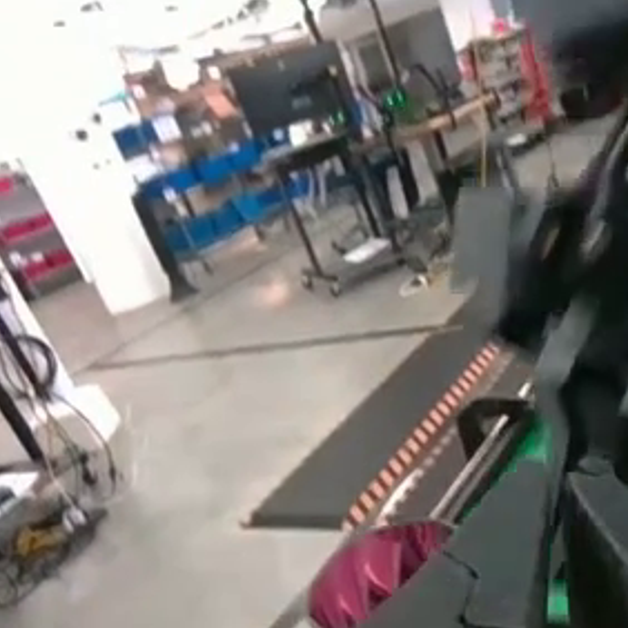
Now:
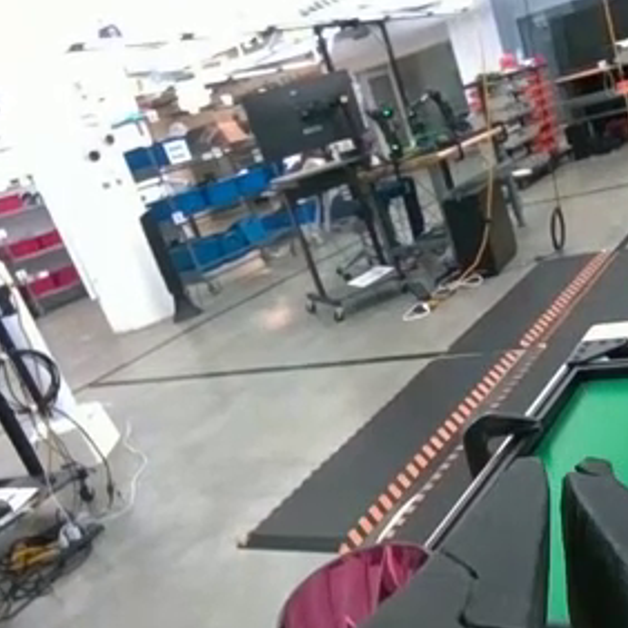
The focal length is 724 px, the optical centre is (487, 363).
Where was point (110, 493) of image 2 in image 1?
[112, 476]
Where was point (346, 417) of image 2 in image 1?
[344, 394]
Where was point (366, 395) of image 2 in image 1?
[364, 371]
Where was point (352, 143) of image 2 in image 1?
[342, 115]
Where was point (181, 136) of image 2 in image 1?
[169, 113]
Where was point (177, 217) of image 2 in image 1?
[168, 194]
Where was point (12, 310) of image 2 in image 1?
[4, 295]
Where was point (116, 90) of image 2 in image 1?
[101, 67]
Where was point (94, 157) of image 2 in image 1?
[82, 136]
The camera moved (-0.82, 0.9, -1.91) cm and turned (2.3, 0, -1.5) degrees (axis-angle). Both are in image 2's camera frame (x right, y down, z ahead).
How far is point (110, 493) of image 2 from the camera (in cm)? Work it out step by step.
Same point in image 1: (112, 476)
Lens distortion: small
With the camera's turn undone = (112, 476) rotated by (-2.3, 0, 1.5) degrees = (106, 496)
Shift in x = 106 - 110 = -4 px, too small to triangulate
Depth ≈ 309.4 cm
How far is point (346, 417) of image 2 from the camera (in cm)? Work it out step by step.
Same point in image 1: (344, 394)
Lens distortion: small
With the camera's turn undone = (344, 394) rotated by (-2.3, 0, 1.5) degrees = (343, 419)
Shift in x = 343 - 346 = -3 px, too small to triangulate
Depth ≈ 319.6 cm
